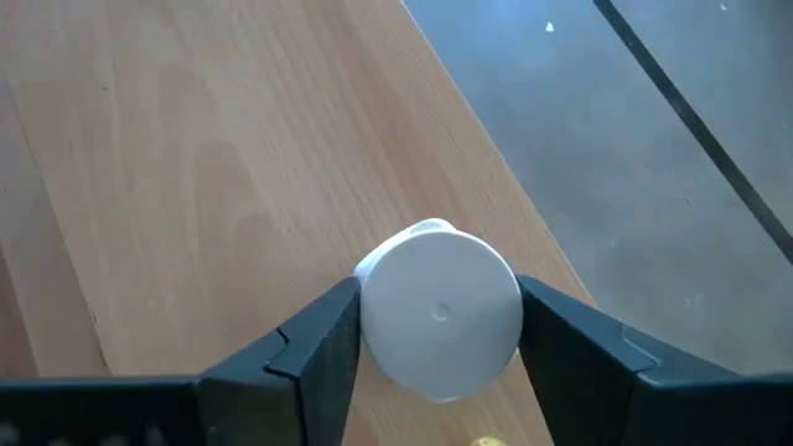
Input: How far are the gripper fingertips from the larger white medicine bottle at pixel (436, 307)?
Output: 15 mm
